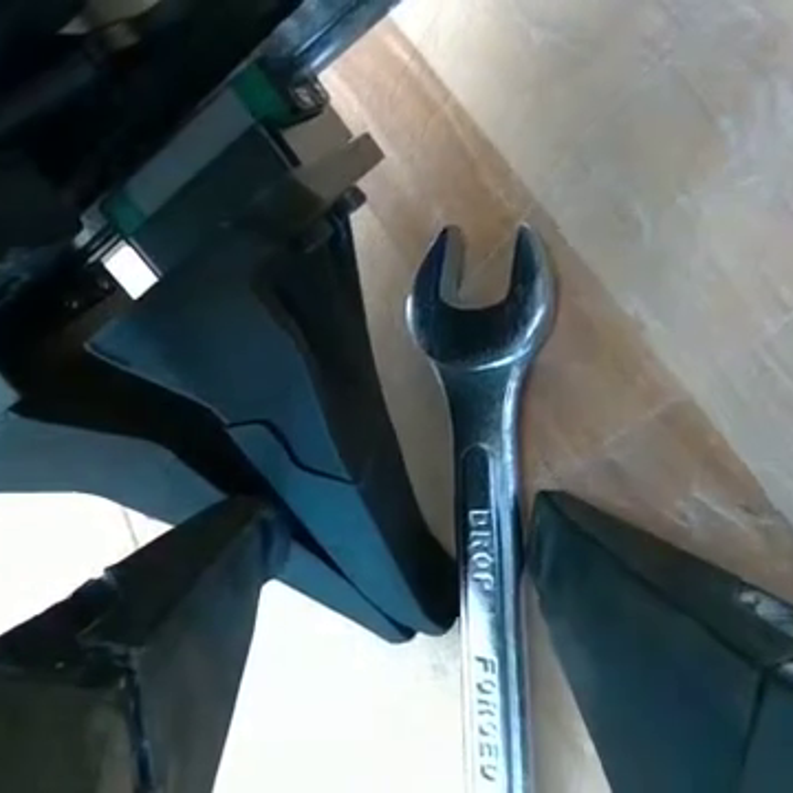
Q1. You're trying to reach the silver combination wrench @ (485, 507). Move left or right?
A) right
B) left
A1. A

Q2. Tell me the distance from the viewpoint to the silver combination wrench @ (485, 507).
A) 0.06 m
B) 0.11 m
A2. B

